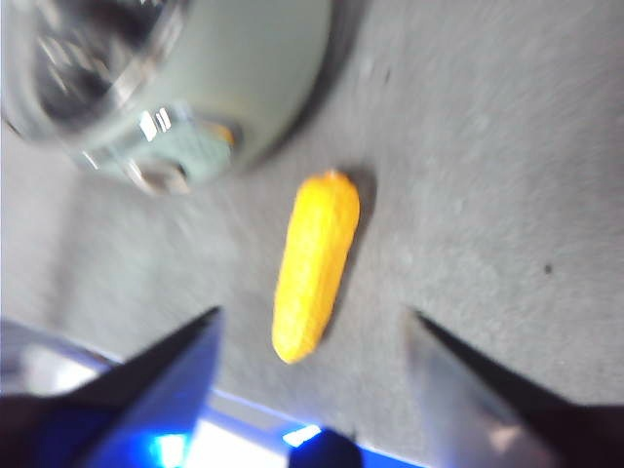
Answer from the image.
side offset from the fingertips to the corn near column 326, row 212	right: 4 mm
TCP approach offset of the corn near column 326, row 212	166 mm
